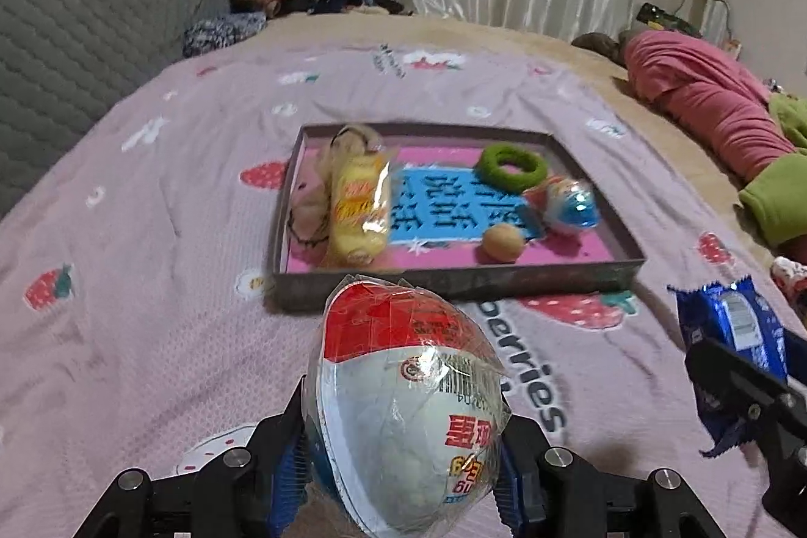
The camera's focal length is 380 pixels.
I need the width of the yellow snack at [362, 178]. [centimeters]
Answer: About 4.1cm.
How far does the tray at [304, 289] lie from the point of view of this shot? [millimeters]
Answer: Depth: 250mm.
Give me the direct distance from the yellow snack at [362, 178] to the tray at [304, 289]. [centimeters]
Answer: I get 8.7cm.
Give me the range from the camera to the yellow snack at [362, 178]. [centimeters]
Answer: 25.6cm, roughly.
